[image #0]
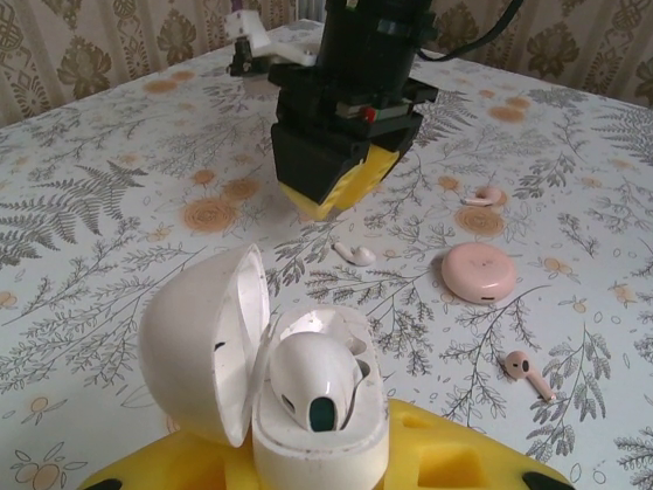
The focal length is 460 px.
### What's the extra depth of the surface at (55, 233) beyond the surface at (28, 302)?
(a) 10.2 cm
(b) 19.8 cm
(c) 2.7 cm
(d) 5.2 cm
d

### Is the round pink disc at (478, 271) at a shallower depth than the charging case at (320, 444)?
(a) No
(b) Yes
a

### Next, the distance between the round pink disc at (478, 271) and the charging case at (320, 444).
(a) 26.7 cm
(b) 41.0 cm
a

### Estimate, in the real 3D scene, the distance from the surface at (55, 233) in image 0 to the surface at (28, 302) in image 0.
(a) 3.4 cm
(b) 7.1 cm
b

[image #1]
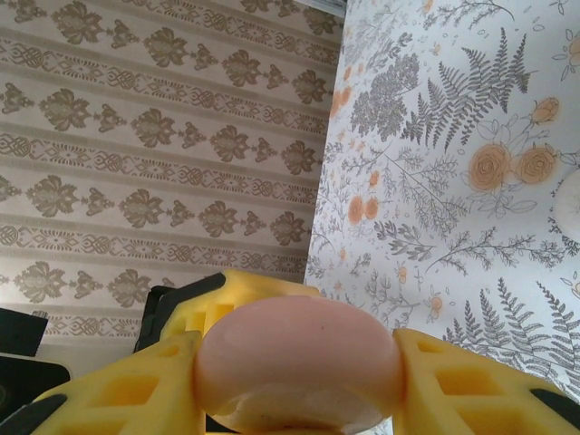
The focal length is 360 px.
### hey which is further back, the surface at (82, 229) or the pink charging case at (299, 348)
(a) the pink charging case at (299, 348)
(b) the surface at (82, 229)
b

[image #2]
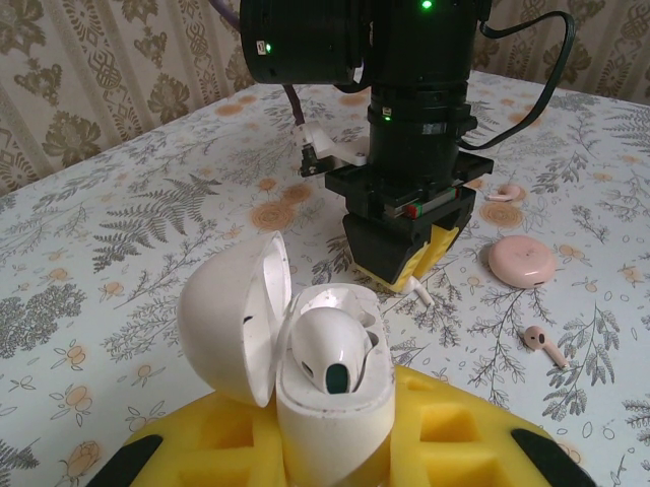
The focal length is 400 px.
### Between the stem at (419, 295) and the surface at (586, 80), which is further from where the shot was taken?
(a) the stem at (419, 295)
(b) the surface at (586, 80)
b

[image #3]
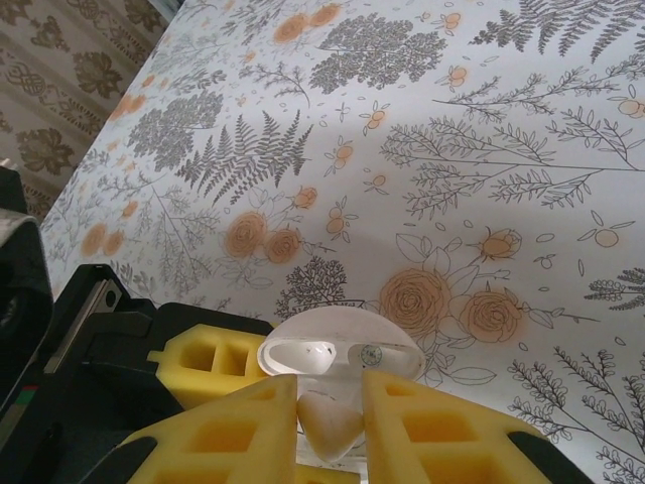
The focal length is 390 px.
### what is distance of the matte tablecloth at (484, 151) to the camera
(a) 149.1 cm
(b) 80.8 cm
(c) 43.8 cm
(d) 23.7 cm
d

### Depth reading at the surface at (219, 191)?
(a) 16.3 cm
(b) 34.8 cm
b

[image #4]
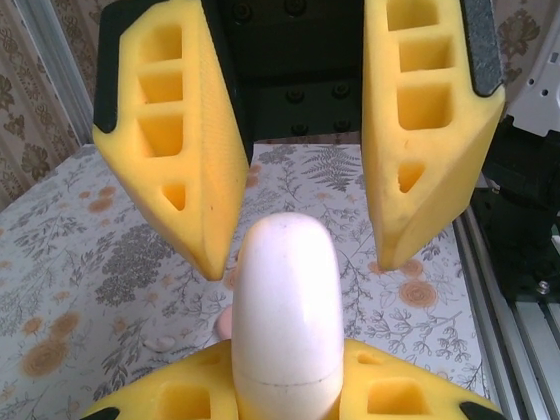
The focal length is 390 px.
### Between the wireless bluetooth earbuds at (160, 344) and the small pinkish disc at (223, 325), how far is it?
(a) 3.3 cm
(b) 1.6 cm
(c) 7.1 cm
c

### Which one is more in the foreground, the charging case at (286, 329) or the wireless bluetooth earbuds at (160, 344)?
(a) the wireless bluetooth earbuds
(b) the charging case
b

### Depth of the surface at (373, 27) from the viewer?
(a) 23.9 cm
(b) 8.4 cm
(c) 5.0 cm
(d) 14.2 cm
b

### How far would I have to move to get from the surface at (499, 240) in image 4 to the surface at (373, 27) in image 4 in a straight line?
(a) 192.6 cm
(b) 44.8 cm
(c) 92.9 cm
b

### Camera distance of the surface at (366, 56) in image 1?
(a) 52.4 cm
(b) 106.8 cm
a

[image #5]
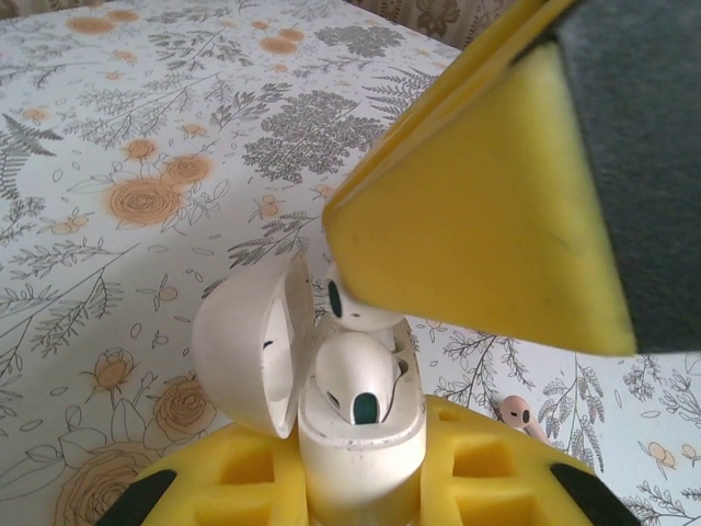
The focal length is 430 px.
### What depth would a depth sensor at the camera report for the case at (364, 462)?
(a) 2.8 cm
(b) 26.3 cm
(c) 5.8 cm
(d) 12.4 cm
c

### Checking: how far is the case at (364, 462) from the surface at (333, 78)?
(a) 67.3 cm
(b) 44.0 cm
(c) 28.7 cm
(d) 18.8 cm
b

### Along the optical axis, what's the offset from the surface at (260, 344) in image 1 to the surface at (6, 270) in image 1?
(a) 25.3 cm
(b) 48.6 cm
b

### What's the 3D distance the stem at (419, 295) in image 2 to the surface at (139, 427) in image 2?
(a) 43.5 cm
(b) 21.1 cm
b

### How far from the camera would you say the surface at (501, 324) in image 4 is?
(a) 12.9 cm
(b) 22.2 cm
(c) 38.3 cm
c

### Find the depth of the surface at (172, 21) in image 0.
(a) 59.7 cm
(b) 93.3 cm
a

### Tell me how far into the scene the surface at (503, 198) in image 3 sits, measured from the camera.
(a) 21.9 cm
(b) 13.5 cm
a

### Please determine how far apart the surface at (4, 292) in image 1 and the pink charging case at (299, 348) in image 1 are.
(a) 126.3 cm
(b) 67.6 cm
b

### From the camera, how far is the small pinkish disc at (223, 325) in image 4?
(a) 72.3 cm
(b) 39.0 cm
b

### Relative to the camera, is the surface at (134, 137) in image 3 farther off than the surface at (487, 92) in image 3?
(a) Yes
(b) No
a

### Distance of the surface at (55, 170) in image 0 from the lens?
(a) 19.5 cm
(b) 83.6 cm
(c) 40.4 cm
c

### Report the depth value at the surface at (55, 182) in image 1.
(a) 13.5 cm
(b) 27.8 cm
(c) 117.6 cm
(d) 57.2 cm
d

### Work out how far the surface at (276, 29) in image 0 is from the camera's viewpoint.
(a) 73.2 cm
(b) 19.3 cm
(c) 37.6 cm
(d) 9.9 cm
a

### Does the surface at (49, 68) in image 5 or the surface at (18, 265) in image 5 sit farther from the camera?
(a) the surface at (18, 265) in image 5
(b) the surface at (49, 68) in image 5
b

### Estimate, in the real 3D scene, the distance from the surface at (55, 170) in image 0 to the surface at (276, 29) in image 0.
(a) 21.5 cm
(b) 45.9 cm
b

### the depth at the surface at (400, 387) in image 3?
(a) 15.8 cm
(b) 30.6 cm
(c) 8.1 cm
c

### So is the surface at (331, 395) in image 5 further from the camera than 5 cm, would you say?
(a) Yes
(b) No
a

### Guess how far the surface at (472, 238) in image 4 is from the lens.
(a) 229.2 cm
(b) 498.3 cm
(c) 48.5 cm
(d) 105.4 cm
c

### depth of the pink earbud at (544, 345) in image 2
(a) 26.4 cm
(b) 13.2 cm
a

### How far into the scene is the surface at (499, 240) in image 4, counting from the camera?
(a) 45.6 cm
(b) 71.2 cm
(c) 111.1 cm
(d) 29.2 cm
a

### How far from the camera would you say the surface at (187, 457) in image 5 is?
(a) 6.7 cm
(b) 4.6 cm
a

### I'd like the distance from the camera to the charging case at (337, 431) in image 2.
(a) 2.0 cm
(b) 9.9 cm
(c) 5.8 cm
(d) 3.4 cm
c

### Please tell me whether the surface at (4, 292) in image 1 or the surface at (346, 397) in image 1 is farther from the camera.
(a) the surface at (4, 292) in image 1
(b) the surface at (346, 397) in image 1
a

